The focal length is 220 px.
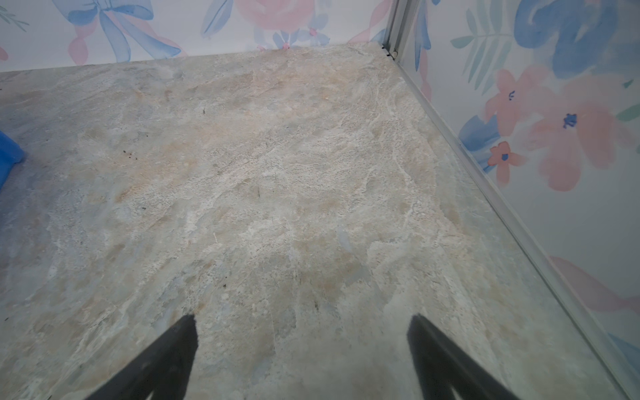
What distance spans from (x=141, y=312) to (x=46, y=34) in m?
0.498

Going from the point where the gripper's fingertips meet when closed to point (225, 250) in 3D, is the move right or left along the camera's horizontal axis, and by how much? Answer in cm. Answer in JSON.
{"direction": "left", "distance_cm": 7.2}

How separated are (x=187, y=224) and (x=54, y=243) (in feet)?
0.402

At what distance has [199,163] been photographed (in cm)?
26.5

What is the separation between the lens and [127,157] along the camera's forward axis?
272 millimetres

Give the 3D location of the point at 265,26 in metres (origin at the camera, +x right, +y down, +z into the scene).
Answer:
(-0.073, -0.300, 0.419)

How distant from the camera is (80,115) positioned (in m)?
0.317

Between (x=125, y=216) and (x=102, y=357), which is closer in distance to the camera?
(x=102, y=357)

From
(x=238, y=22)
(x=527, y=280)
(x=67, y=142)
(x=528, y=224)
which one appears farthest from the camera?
(x=238, y=22)

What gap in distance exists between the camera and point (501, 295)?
0.598 feet

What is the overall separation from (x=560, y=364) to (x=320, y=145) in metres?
0.263

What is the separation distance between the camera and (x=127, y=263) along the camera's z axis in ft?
0.659

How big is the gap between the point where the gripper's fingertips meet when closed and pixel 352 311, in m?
0.098

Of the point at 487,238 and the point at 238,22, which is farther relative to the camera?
the point at 238,22

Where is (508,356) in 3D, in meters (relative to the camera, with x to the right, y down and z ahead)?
(0.146, 0.106, 0.161)

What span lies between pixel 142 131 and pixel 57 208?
0.395 ft

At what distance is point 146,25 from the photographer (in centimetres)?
39.1

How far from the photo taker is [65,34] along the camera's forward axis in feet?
1.248

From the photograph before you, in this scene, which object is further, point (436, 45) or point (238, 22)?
point (238, 22)

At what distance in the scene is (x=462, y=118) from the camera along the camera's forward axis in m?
0.338

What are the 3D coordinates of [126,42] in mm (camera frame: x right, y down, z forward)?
(-318, -263, 403)

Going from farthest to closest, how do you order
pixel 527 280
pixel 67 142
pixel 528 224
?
pixel 67 142 → pixel 528 224 → pixel 527 280

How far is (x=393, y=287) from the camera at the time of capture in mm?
187

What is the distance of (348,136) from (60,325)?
31.7 cm

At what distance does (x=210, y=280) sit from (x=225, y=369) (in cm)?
6.4

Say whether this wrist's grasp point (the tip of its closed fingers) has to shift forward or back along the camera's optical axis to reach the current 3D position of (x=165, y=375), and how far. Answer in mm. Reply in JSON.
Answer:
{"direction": "back", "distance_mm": 20}

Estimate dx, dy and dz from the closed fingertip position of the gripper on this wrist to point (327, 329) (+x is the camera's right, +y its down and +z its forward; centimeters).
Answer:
(1.9, 4.3, 7.7)
